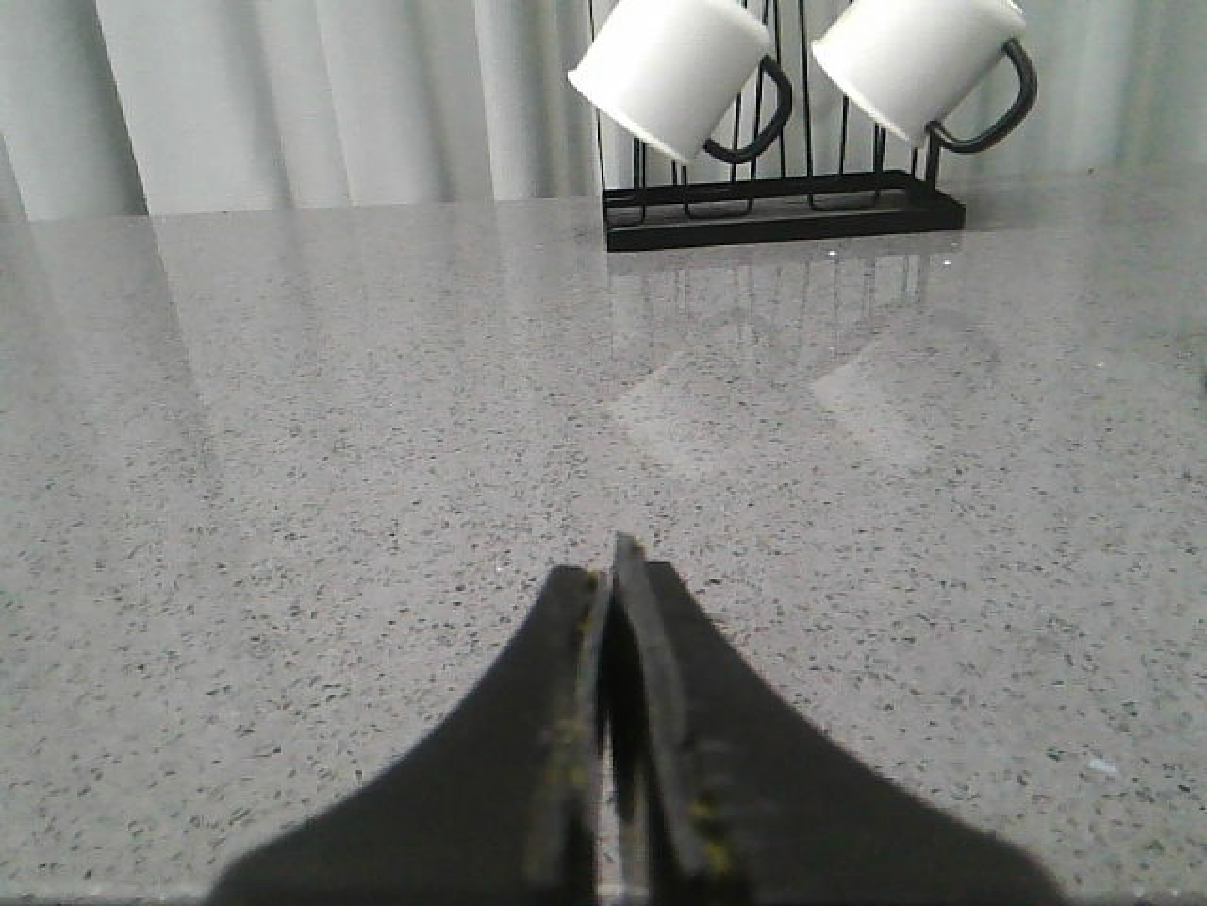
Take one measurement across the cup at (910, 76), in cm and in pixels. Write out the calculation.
Real size: about 11.2 cm
Endpoints: (830, 76), (1036, 76)
Size in the image = 1036 - 830 = 206 px
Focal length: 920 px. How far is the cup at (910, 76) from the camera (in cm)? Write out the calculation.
Distance from the camera = focal length * real size / size in the image = 920 * 11.2 / 206 = 50.0 cm
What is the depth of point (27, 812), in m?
0.199
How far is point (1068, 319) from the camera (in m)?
0.431
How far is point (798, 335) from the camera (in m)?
0.434
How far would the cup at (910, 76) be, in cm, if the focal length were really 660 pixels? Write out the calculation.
Distance from the camera = focal length * real size / size in the image = 660 * 11.2 / 206 = 35.9 cm
